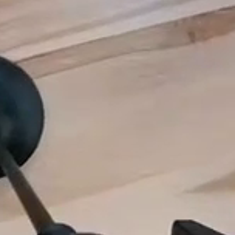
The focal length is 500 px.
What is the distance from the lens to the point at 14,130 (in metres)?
0.270

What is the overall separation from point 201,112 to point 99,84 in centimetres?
6.9

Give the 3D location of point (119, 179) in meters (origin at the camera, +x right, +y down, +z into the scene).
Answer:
(0.000, 0.039, 0.312)

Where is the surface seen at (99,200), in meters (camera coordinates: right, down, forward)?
(-0.012, 0.051, 0.310)

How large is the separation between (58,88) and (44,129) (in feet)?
0.080

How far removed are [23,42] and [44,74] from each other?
0.021 m

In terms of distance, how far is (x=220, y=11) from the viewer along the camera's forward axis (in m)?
0.313

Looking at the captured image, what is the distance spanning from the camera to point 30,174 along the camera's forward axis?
0.289 meters

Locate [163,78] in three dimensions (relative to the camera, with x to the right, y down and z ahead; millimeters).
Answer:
(25, -23, 308)

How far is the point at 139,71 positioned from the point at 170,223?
102 millimetres

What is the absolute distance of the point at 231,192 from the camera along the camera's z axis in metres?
0.344

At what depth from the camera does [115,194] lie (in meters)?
0.313

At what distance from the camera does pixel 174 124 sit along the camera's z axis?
0.317 meters

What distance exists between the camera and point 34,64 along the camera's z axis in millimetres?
277

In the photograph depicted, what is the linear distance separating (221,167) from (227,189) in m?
0.016

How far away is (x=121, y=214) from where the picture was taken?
1.042 ft

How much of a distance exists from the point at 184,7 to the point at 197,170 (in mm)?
101

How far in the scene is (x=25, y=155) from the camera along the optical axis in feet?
0.905
